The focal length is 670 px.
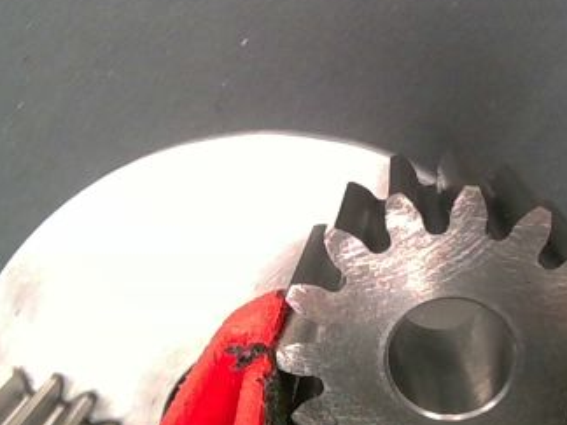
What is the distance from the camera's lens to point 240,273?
143 millimetres

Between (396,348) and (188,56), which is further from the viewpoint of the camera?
(188,56)

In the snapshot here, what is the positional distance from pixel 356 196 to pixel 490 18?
0.207 ft

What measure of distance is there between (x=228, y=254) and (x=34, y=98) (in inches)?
2.01

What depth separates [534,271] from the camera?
0.074 m

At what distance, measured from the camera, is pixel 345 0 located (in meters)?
0.132

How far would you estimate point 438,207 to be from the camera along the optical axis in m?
0.081

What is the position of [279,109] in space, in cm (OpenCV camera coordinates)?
(-0.1, -2.1, 13.9)

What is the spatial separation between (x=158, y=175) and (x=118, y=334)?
1.38 inches

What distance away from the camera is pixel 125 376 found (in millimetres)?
152

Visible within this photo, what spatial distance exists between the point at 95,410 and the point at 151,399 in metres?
0.012

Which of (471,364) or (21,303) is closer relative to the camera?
(471,364)

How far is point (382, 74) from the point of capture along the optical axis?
5.32 inches

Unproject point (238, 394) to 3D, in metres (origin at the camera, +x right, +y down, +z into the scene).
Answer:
(-0.005, 0.020, 0.078)

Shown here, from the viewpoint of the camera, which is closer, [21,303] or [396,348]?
[396,348]

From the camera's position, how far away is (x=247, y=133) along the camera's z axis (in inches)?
5.53

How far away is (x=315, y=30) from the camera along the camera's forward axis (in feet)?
0.440

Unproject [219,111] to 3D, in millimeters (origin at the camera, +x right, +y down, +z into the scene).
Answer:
(-13, -21, 141)

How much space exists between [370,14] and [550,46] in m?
0.038

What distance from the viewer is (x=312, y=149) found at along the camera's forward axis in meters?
0.136

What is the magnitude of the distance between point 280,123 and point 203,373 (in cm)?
7.3
